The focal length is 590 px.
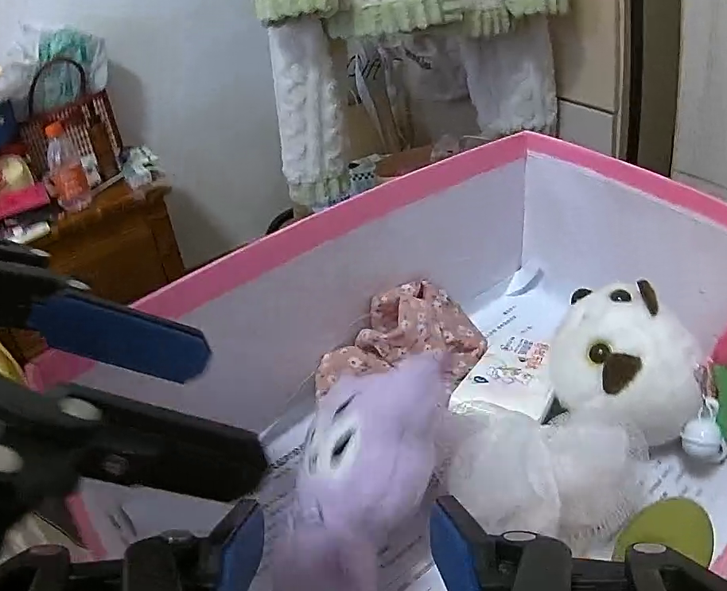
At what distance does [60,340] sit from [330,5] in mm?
786

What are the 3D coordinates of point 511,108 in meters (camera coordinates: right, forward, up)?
(0.299, 1.142, 0.385)

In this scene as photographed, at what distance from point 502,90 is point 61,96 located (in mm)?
910

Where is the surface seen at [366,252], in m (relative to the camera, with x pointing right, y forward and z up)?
(0.001, 0.282, 0.020)

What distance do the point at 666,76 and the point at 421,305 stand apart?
2.976 ft

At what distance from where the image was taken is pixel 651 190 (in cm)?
27.1

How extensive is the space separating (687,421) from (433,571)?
0.13m

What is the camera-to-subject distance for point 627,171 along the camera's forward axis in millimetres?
279

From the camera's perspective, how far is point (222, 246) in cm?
162.1

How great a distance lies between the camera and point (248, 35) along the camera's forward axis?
55.09 inches

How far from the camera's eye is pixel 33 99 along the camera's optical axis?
106.8 cm

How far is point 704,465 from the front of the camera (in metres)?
0.25

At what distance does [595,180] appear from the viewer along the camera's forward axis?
296 mm

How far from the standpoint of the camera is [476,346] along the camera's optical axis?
0.976 ft

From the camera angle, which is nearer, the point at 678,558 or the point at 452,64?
the point at 678,558

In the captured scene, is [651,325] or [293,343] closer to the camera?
[651,325]

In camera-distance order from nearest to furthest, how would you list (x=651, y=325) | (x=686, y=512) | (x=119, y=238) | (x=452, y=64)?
(x=686, y=512) → (x=651, y=325) → (x=119, y=238) → (x=452, y=64)

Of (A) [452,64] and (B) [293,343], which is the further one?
(A) [452,64]

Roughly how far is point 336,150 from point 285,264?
2.616 feet

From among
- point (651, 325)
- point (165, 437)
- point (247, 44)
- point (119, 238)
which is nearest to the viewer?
point (165, 437)

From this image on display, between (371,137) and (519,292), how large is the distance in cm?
119.4

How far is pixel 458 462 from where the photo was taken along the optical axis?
20.8cm

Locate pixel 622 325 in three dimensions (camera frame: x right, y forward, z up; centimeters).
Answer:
(10.8, 23.1, -1.0)
